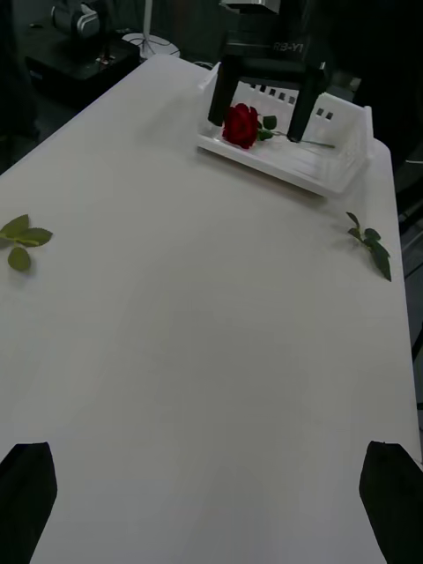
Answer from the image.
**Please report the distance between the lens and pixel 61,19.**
approximately 1.904 meters

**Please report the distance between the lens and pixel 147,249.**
approximately 0.542 meters

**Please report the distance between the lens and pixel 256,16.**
approximately 0.331 meters

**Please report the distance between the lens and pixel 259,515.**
approximately 0.366 meters

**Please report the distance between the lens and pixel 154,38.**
approximately 2.605 meters

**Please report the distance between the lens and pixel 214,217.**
approximately 0.625 meters

